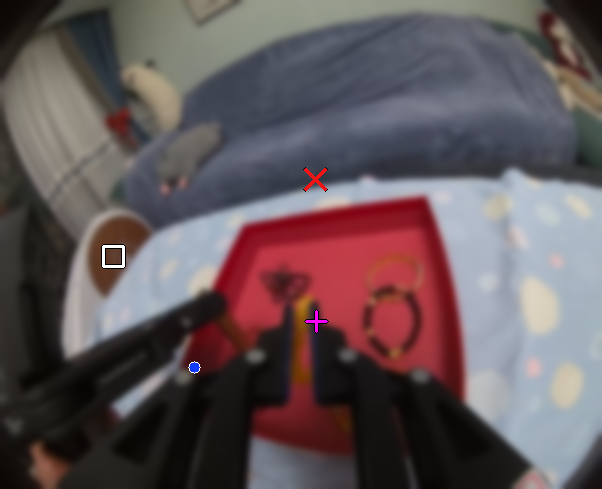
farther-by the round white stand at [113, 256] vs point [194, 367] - 645 mm
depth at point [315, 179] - 782 mm
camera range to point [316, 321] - 99 mm
